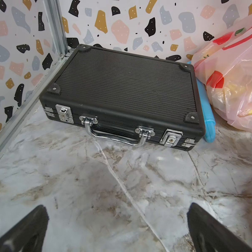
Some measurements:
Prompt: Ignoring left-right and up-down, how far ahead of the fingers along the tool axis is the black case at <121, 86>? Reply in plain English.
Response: The black case at <121, 86> lies ahead of the gripper tips, along the gripper axis, by 21.5 cm.

